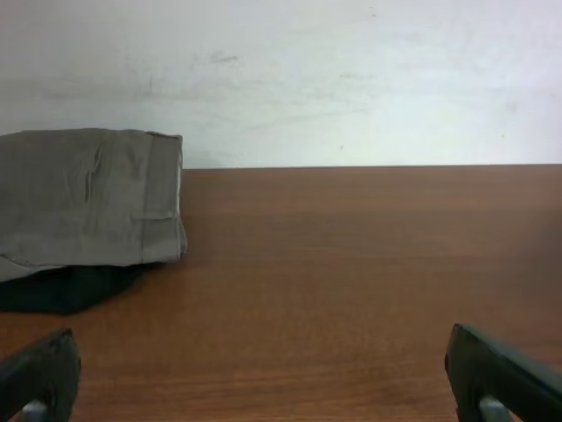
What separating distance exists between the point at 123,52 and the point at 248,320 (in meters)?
0.425

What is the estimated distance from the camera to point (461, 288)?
0.385 meters

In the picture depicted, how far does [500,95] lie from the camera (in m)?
0.603

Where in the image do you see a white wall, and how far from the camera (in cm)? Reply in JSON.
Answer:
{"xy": [358, 81], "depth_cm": 57.6}

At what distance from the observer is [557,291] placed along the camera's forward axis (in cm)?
38.3

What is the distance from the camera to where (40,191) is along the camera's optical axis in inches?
16.40

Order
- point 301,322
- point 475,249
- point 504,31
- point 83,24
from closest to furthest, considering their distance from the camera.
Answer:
point 301,322 → point 475,249 → point 83,24 → point 504,31

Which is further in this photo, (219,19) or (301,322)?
(219,19)

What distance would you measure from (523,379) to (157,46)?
57.6 centimetres

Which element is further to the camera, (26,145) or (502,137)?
(502,137)

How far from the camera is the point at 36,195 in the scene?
0.412 meters

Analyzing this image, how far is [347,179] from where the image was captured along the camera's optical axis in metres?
0.601

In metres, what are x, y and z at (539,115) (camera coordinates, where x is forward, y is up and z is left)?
(0.624, 0.154, -0.416)

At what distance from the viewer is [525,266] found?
41.7 centimetres

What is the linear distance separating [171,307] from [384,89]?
0.445 metres

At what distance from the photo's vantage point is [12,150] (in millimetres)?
444

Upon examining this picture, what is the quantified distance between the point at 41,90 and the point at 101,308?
38.7 centimetres

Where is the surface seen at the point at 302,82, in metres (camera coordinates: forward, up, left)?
(0.571, 0.192, -0.032)
